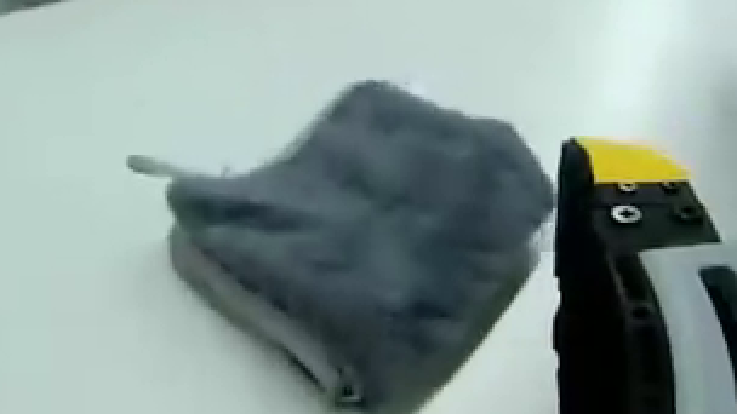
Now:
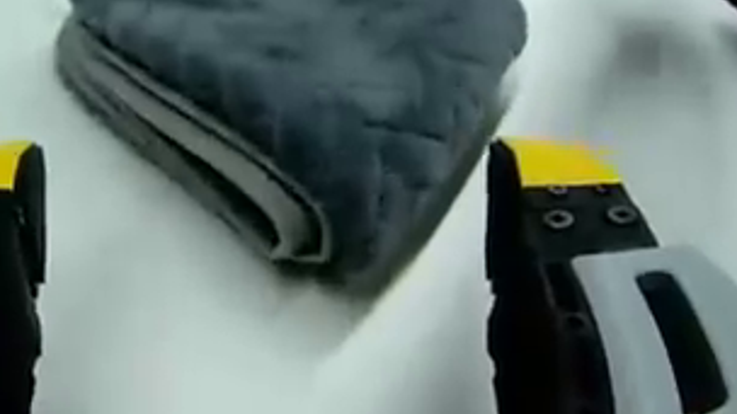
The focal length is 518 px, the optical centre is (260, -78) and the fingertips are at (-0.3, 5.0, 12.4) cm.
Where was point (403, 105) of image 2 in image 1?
[426, 296]
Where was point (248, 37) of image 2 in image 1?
[309, 255]
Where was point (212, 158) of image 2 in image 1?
[282, 339]
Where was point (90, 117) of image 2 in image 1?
[196, 296]
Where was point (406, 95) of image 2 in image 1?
[429, 288]
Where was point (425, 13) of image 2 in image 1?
[451, 211]
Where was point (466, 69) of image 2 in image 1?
[484, 256]
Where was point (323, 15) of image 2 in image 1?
[369, 223]
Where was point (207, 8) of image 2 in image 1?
[278, 231]
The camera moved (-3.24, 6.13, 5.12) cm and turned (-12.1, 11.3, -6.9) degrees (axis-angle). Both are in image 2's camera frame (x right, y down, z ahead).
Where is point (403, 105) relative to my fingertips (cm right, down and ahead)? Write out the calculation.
Match in image 1: (426, 296)
Lens distortion: too large to triangulate
Estimated depth ≈ 13.9 cm
Right of the camera ≈ 4.1 cm
Down from the camera ≈ 5.3 cm
From the fingertips = (right, down, depth) − fingertips = (4.1, 5.3, 13.9) − (-0.3, 5.0, 12.4) = (4.4, 0.3, 1.5) cm
Would closing now pinch that exact spot? maybe
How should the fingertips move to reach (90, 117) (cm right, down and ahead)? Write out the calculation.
Match in image 1: (196, 296)
Lens distortion: too large to triangulate
Estimated depth ≈ 19.2 cm
Right of the camera ≈ -6.9 cm
Down from the camera ≈ 7.9 cm
From the fingertips = (right, down, depth) − fingertips = (-6.9, 7.9, 19.2) − (-0.3, 5.0, 12.4) = (-6.6, 2.9, 6.8) cm
Would closing now pinch that exact spot? no
